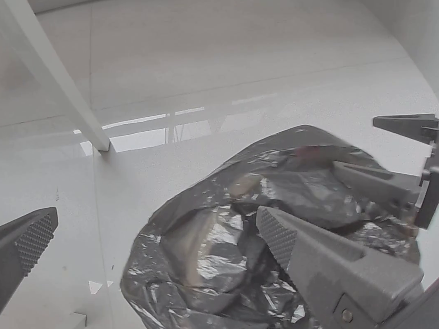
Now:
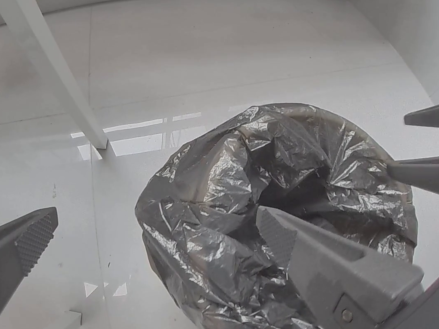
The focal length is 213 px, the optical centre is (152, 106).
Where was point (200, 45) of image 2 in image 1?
[202, 42]
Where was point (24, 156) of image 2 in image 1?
[27, 158]
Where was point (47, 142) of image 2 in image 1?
[49, 144]
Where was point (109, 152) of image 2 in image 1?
[111, 152]
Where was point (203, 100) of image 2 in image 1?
[207, 99]
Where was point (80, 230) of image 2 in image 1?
[84, 232]
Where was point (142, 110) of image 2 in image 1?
[144, 110]
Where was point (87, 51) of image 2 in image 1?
[87, 49]
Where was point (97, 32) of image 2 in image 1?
[98, 30]
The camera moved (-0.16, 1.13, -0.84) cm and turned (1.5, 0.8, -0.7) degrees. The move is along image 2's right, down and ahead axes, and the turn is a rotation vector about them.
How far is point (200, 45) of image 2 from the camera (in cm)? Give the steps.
In image 1: (202, 42)
Lens distortion: small
Without the rotation = (202, 42) rotated by (-1.5, -0.8, 0.7) degrees = (199, 49)
Disparity in y = 49 - 45 = 4 px, too small to triangulate
Estimated depth: about 59.2 cm
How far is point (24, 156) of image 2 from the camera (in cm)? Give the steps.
In image 1: (27, 158)
Lens distortion: too large to triangulate
Estimated depth: about 42.3 cm
